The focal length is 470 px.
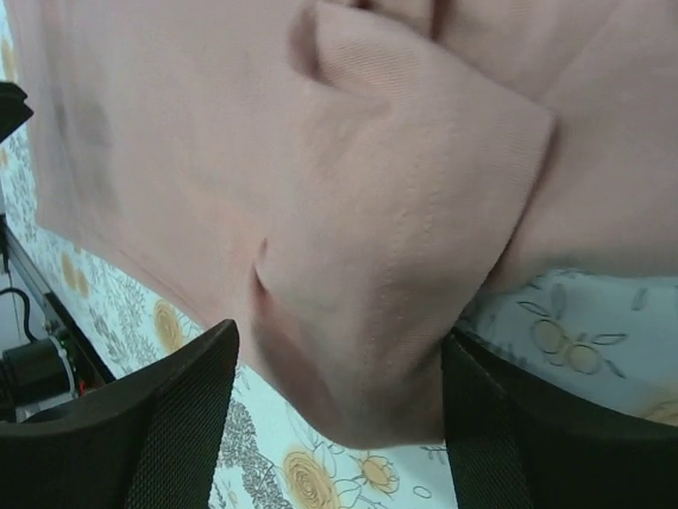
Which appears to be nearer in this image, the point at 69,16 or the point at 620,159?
the point at 620,159

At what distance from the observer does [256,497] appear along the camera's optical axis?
0.878 ft

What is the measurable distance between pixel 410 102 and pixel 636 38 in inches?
1.93

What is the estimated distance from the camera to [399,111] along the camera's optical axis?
11.7 centimetres

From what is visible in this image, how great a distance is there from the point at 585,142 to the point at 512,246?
30 mm

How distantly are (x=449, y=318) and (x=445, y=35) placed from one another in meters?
0.078

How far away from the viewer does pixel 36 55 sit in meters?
0.392

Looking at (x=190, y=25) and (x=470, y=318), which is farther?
(x=190, y=25)

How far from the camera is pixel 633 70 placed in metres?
0.101

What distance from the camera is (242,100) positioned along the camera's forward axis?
0.203 metres

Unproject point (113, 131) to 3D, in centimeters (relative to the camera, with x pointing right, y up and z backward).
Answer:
(-14.8, 8.1, -30.6)

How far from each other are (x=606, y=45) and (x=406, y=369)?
0.094 m

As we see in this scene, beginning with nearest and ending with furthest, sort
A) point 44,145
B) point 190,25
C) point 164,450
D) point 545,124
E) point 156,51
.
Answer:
point 164,450 → point 545,124 → point 190,25 → point 156,51 → point 44,145

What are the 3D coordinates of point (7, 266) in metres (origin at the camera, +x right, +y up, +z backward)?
(-0.502, -0.019, -0.698)

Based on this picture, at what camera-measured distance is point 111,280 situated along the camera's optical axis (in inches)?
14.73

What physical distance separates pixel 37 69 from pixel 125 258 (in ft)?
0.662

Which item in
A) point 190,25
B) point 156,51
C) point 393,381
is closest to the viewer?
point 393,381

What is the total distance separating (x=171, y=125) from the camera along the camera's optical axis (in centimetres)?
25.1

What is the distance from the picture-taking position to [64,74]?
13.89 inches

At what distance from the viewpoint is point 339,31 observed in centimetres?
12.4

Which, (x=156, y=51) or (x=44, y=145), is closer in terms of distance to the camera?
(x=156, y=51)

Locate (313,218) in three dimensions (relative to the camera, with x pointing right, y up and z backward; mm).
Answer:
(-7, 10, -131)

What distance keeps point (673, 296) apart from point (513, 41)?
7.2 cm
